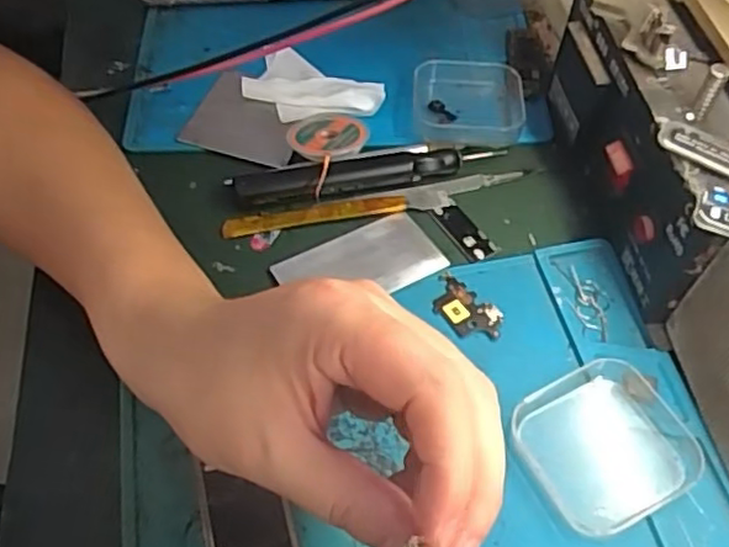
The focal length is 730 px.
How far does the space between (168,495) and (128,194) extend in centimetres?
13.1

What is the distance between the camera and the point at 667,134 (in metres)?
0.300

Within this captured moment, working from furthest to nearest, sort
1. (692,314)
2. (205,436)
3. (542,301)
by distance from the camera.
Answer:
(542,301) > (692,314) > (205,436)

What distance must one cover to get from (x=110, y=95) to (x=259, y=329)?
26.5 centimetres

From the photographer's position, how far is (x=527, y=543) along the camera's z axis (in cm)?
29.2

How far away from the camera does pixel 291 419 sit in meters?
0.221

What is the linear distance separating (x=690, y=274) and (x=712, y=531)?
10.4 cm

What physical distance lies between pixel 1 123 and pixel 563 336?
28.2 cm

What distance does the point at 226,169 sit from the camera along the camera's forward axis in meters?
0.406

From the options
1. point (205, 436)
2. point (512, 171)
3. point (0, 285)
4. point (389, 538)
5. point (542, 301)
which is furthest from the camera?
point (0, 285)

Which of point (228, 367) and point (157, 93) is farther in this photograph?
point (157, 93)

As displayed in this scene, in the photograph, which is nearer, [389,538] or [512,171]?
[389,538]

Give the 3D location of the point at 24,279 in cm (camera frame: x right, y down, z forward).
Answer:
(-60.6, 1.0, 129.1)

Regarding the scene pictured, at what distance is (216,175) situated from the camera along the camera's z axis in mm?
403

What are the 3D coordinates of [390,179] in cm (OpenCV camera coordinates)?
(1.4, -5.2, 39.6)

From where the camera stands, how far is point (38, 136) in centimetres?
32.8

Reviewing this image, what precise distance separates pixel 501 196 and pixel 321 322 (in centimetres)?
21.6

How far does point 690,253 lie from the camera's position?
302 mm

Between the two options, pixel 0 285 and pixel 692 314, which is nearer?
pixel 692 314

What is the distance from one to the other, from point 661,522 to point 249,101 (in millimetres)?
310

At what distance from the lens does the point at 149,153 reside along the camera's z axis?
0.413 meters

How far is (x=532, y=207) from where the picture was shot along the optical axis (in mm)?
398

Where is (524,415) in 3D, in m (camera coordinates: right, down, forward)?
(0.070, 0.062, 0.318)
